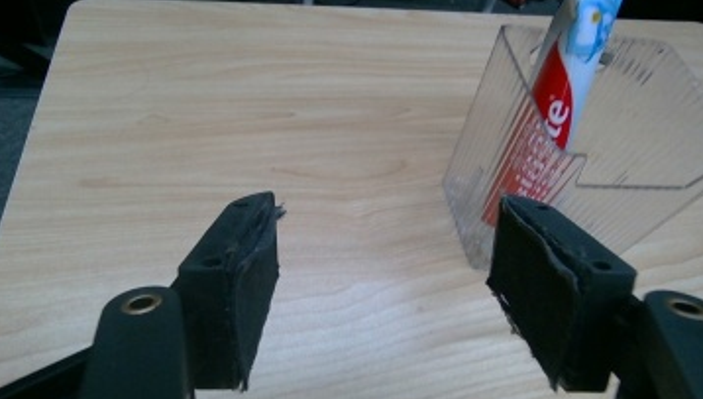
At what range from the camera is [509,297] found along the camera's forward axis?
0.305ft

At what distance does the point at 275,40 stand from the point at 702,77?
0.483 meters

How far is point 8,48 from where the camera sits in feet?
3.398

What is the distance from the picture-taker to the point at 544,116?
0.214m

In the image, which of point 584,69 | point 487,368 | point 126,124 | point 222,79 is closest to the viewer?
point 584,69

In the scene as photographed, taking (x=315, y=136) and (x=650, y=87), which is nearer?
(x=650, y=87)

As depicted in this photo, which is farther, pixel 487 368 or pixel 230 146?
pixel 230 146

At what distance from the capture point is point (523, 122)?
0.206 m

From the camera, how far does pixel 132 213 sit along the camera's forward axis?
25.1 cm

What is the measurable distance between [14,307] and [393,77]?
319 mm

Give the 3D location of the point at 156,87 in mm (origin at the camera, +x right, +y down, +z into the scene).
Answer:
(-151, -86, 327)

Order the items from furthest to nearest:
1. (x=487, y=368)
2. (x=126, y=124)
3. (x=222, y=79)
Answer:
(x=222, y=79), (x=126, y=124), (x=487, y=368)

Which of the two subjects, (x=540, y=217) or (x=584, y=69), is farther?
(x=584, y=69)

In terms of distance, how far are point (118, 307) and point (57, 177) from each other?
0.244 m

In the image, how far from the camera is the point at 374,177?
11.97 inches

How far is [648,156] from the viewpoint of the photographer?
0.260 meters

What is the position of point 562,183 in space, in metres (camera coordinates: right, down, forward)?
(0.099, -0.007, 0.201)

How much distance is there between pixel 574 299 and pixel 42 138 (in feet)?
1.053

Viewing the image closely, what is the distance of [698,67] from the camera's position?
50.5 cm

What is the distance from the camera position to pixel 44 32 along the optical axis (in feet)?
3.732

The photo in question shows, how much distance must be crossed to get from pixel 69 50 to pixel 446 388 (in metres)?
0.371

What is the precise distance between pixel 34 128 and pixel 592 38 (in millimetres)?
334

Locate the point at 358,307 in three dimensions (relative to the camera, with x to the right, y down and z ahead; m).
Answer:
(0.004, 0.060, 0.238)
